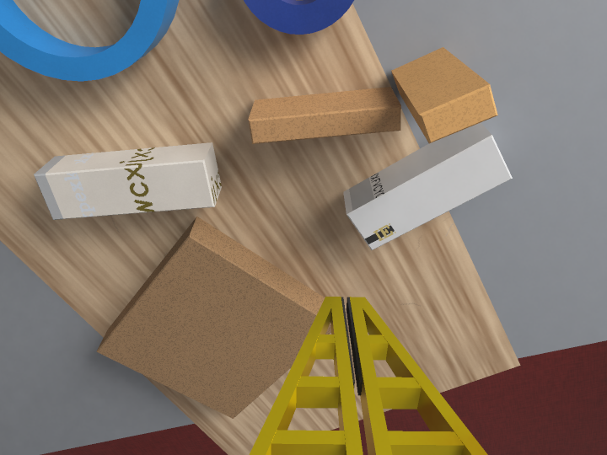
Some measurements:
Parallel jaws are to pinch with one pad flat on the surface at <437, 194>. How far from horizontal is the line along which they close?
around 90°
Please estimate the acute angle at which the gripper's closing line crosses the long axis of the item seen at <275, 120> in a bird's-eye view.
around 7°
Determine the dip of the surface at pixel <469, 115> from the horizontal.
around 0°
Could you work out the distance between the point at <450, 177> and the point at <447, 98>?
around 6.8 cm
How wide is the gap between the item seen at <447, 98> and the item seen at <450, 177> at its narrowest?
around 3.0 cm
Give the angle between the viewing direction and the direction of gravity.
around 31°
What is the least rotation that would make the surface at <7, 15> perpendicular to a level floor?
around 0°
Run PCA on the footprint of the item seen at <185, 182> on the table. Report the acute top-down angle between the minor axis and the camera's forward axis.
around 5°
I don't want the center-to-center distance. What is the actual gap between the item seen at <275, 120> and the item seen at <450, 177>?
around 2.8 cm
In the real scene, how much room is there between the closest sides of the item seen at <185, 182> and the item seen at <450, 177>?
around 7.2 cm
